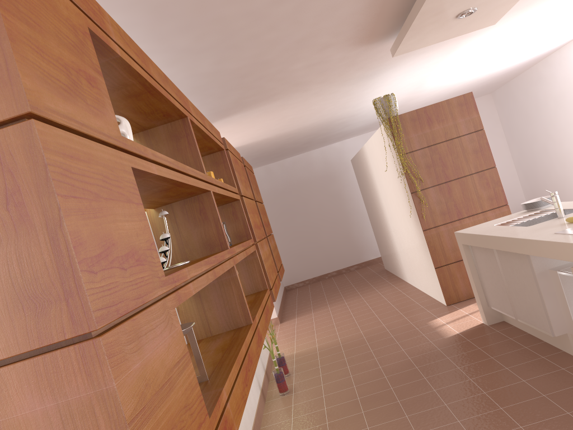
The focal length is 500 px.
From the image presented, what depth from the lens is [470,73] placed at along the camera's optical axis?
22.5ft

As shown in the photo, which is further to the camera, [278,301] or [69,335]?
[278,301]

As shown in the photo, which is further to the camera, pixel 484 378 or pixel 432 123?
pixel 432 123

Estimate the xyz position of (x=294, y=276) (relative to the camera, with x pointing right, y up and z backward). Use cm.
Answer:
(15, -122, -979)

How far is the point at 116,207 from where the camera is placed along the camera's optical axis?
97 centimetres

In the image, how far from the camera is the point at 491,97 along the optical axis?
9701 millimetres

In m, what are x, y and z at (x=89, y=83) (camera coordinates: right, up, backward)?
(-0.41, 0.27, -1.03)

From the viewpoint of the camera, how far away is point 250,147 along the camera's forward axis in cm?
723

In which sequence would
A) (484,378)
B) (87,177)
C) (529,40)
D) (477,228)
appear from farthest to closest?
(529,40) > (477,228) > (484,378) > (87,177)

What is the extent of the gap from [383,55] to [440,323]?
2.51 m

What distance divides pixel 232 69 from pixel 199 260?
88.6 inches

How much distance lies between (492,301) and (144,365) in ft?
11.8

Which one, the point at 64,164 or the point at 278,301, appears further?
the point at 278,301

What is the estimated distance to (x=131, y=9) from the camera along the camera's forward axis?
2377 mm

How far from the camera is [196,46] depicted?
9.99 ft

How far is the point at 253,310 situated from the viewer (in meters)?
2.51

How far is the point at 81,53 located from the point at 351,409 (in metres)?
2.87

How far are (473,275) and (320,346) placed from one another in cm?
174

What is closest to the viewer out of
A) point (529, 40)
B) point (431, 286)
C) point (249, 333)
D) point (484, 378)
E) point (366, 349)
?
point (249, 333)

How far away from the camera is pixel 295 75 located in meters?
4.34

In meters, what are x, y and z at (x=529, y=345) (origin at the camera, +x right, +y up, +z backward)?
(1.66, -0.89, -3.40)

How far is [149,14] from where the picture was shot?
2477 mm

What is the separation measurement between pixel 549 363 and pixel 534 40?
4444mm
